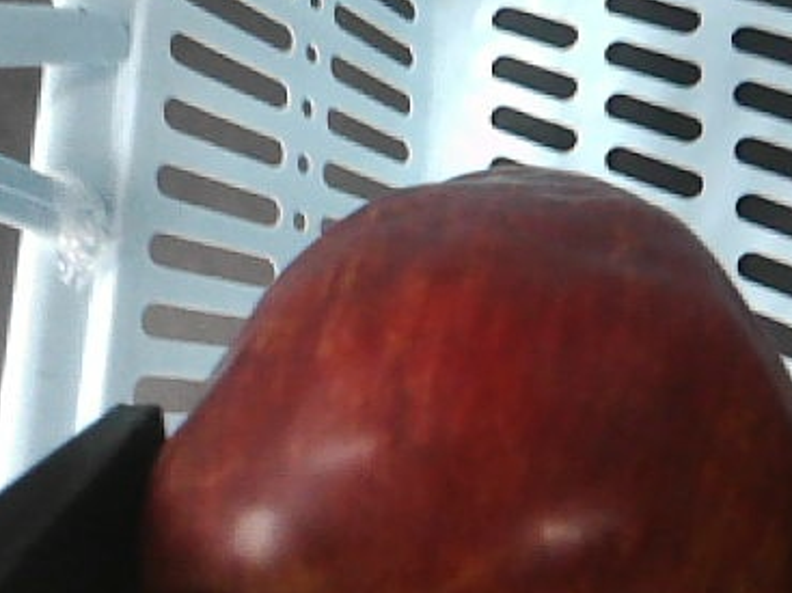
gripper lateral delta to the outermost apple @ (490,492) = Left 0.1cm.
